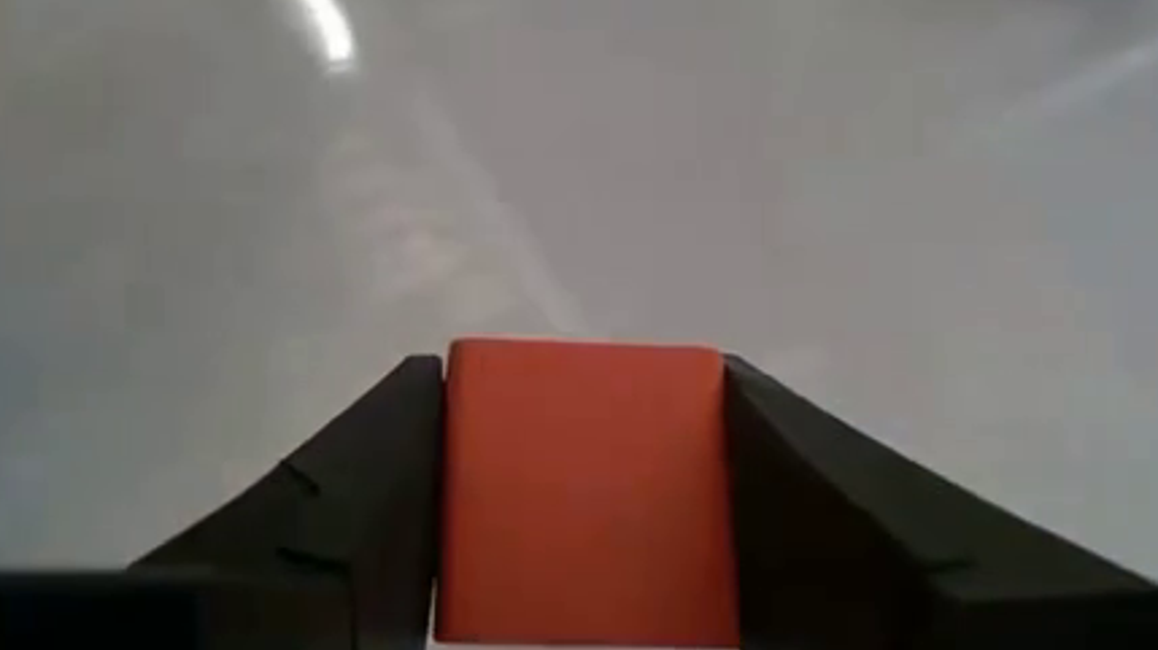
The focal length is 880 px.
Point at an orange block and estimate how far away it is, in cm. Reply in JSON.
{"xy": [584, 435], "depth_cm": 9.0}
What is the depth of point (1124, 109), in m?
0.265
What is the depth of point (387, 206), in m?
0.259
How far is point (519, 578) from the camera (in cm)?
8.6
